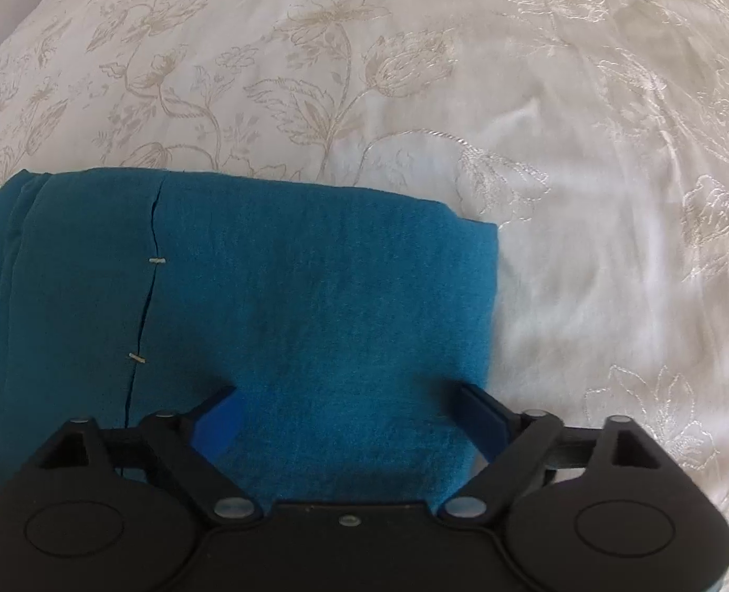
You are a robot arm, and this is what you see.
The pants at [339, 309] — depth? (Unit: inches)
4.9 in

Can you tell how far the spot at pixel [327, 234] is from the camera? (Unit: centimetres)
12.9 cm

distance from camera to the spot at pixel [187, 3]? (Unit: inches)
10.2 in

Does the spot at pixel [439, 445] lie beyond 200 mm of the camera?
no

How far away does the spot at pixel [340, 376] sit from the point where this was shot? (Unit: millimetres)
126 mm

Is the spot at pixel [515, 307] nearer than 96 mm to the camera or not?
no

